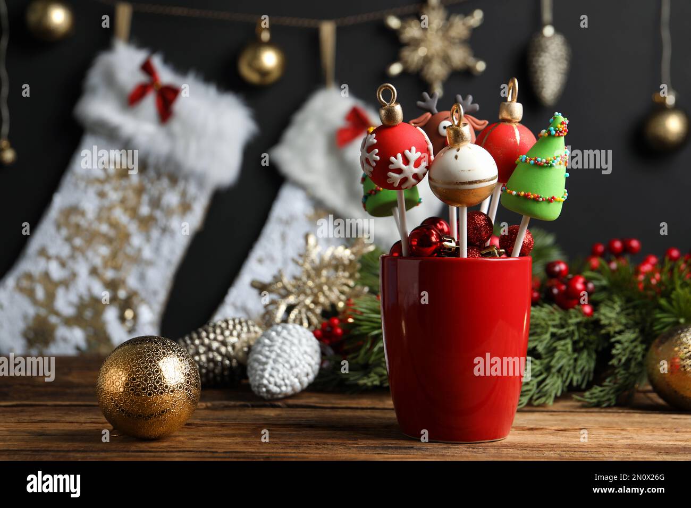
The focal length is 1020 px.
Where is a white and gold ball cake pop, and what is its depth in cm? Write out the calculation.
Pixel: (462, 167)
Opposite edges: (456, 102), (466, 206)
Size in the image = √((466 − 456)² + (206 − 102)²) = 104 px
Real size ≈ 5.7 cm
Depth = focal length × real size / size in the image = 1020 × 5.7 / 104 = 55.9 cm
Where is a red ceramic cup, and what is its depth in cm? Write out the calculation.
Pixel: (456, 343)
Opposite edges: (455, 259), (456, 441)
Size in the image = √((456 − 455)² + (441 − 259)²) = 182 px
Real size ≈ 10.3 cm
Depth = focal length × real size / size in the image = 1020 × 10.3 / 182 = 57.7 cm
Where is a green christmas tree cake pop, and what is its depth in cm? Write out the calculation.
Pixel: (541, 175)
Opposite edges: (524, 218), (560, 114)
Size in the image = √((560 − 524)² + (218 − 114)²) = 110 px
Real size ≈ 6.0 cm
Depth = focal length × real size / size in the image = 1020 × 6.0 / 110 = 55.6 cm
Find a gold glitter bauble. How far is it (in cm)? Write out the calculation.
Pixel: (148, 387)
Opposite edges: (108, 420), (186, 354)
Size in the image = √((186 − 108)² + (420 − 354)²) = 102 px
Real size ≈ 5.8 cm
Depth = focal length × real size / size in the image = 1020 × 5.8 / 102 = 58.0 cm
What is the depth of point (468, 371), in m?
0.570
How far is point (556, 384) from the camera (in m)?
0.686
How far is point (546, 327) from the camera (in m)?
0.710
